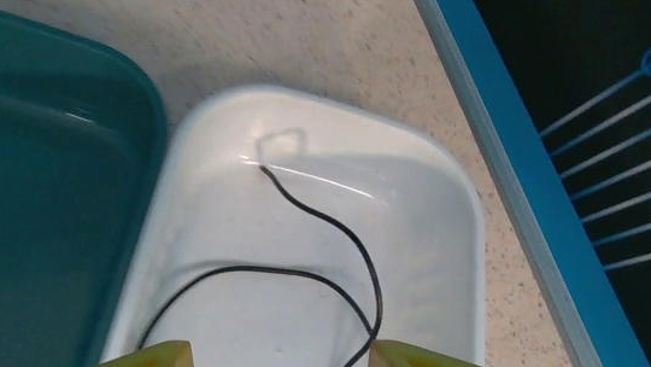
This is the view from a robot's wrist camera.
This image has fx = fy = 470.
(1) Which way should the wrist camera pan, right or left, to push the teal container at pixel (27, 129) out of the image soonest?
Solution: right
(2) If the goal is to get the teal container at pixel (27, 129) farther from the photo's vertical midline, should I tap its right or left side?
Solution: right
